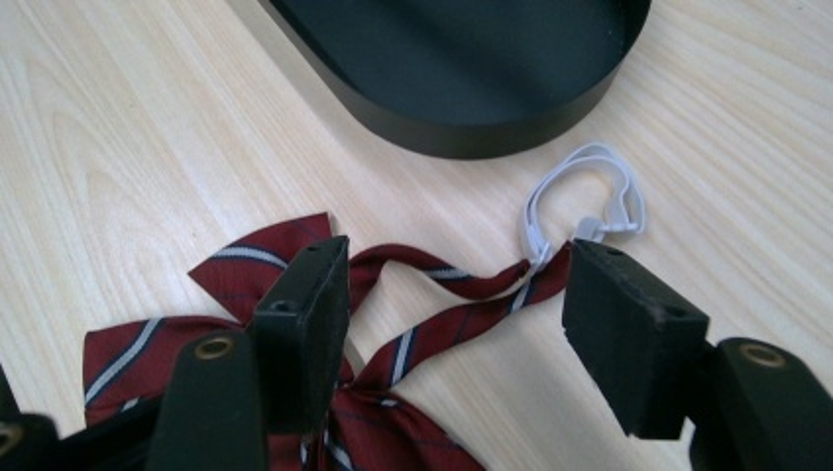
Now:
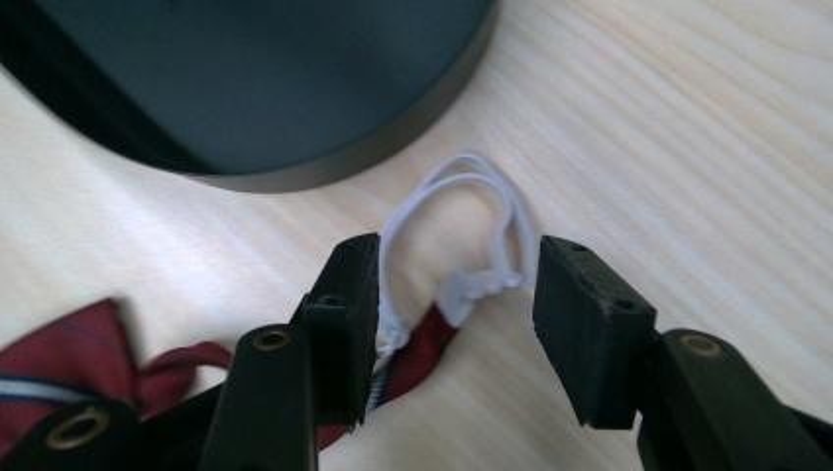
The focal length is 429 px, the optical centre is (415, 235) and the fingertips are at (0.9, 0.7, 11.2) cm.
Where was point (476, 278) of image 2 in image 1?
[603, 222]
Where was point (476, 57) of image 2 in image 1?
[605, 85]
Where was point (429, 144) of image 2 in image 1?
[565, 140]
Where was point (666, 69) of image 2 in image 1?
[737, 111]
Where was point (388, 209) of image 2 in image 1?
[535, 178]
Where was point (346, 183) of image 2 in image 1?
[504, 159]
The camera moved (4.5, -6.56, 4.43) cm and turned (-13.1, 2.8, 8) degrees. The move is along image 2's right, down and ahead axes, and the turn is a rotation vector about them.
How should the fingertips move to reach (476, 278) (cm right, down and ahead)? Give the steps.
In image 1: (603, 222)
Lens distortion: small
Without the rotation = (603, 222) rotated by (13.1, -2.8, -8) degrees = (575, 97)
Parallax in y = 97 - 278 = -181 px
Pixels from centre = 97 - 235 = -138 px
Depth = (focal length * move down - pixels from centre * move ahead) / parallax = (429 * (-6.56) - (-138) * 4.43) / (-181) = (-2814.24 - (-611.34)) / (-181) = -2202.9 / (-181) = 12.2 cm
Right of the camera = (x - centre x) * depth / focal length = (476 - 415) * 12.2 / 429 = 1.7 cm
Down from the camera = (y - centre y) * depth / focal length = (278 - 235) * 12.2 / 429 = 1.2 cm
From the fingertips = (right, down, depth) - fingertips = (1.7, 1.2, 12.2) - (0.9, 0.7, 11.2) = (0.8, 0.5, 1.0) cm
Would closing now pinch that exact spot? maybe
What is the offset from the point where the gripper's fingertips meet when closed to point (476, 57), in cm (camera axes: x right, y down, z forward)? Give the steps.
In image 1: (605, 85)
Lens distortion: small
Without the rotation = (605, 85) rotated by (13.1, -2.8, -8) degrees = (570, -60)
Parallax in y = -60 - 57 = -117 px
Pixels from centre = -60 - 235 = -295 px
Depth = (focal length * move down - pixels from centre * move ahead) / parallax = (429 * (-6.56) - (-295) * 4.43) / (-117) = (-2814.24 - (-1306.85)) / (-117) = -1507.39 / (-117) = 12.9 cm
Right of the camera = (x - centre x) * depth / focal length = (476 - 415) * 12.9 / 429 = 1.8 cm
Down from the camera = (y - centre y) * depth / focal length = (57 - 235) * 12.9 / 429 = -5.4 cm
From the fingertips = (right, down, depth) - fingertips = (1.8, -5.4, 12.9) - (0.9, 0.7, 11.2) = (0.9, -6.1, 1.7) cm
Would closing now pinch that exact spot? no
